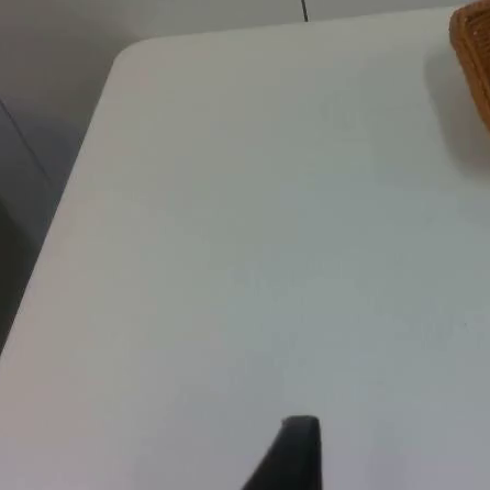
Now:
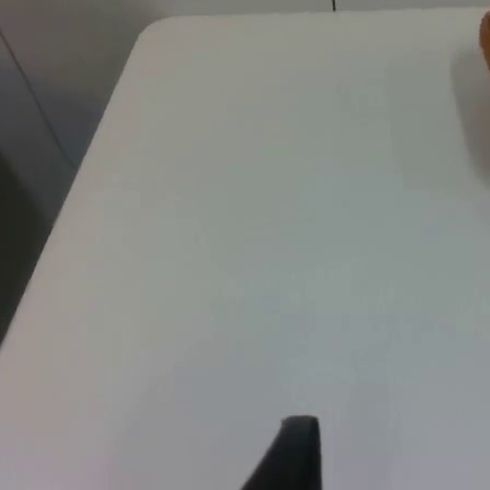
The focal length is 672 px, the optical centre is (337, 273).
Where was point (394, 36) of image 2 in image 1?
[367, 41]
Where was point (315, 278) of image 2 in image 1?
[303, 282]
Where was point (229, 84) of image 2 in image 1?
[206, 99]
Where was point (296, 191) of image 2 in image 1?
[278, 199]
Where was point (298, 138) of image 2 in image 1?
[278, 147]
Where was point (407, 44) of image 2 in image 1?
[380, 48]
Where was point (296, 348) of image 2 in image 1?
[287, 353]
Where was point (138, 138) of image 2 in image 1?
[120, 159]
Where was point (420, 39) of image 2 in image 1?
[392, 41]
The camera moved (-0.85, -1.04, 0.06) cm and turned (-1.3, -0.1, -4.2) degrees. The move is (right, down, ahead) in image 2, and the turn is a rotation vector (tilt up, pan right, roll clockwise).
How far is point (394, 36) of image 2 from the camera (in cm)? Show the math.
Match in image 1: (367, 41)
Lens distortion: small
Without the rotation = (367, 41) rotated by (1.3, 0.1, 4.2) degrees = (386, 27)
Parallax in y = 27 - 36 = -9 px, too small to triangulate
Depth by eye: about 72.2 cm
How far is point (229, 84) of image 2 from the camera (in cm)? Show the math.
Match in image 1: (206, 99)
Lens distortion: small
Without the rotation = (206, 99) rotated by (1.3, 0.1, 4.2) degrees = (220, 74)
Parallax in y = 74 - 84 = -10 px
Pixels from centre = 74 - 273 = -199 px
Depth = (focal length * move down - pixels from centre * move ahead) / parallax = (672 * (-1.04) - (-199) * 0.06) / (-10) = (-698.88 - (-11.94)) / (-10) = -686.94 / (-10) = 68.7 cm
